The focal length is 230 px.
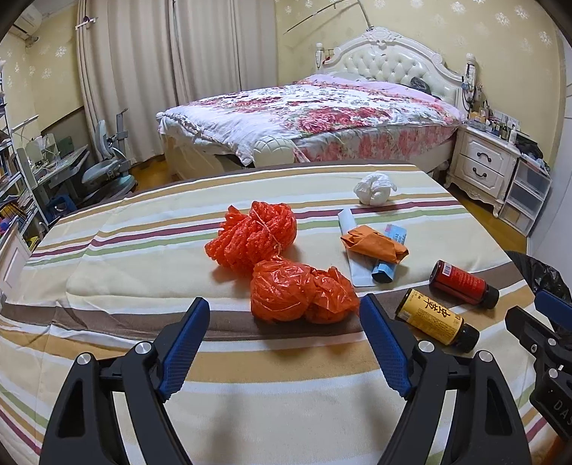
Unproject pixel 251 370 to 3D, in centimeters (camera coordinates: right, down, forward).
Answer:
(-2.3, 9.1, 13.2)

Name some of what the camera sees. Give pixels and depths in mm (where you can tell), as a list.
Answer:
- orange mesh net [254, 238]
- white tissue ball [373, 187]: 253 mm
- crumpled orange plastic bag [300, 294]: 135 mm
- striped tabletop [130, 289]: 188 mm
- orange paper wad [375, 243]: 182 mm
- blue-and-white tube [386, 270]: 173 mm

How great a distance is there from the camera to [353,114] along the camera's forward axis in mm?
703

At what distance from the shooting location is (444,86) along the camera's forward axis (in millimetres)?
1346

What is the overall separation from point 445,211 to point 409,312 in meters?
0.188

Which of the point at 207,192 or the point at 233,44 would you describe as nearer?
the point at 207,192

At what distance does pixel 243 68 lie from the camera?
2.332 meters

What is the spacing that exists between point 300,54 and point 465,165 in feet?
8.270

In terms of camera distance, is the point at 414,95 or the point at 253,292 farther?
the point at 414,95

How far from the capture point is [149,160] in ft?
7.610

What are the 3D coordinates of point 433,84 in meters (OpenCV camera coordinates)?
(1.302, -1.320, 1.411)

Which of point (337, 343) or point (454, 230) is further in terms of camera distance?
point (454, 230)

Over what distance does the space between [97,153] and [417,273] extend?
9.200 ft

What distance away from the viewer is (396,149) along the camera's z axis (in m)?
0.836

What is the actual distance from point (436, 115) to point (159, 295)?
147.4 centimetres

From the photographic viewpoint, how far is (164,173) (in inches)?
82.13

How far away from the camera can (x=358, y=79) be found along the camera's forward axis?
1.840 meters

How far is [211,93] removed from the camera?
7.526 feet
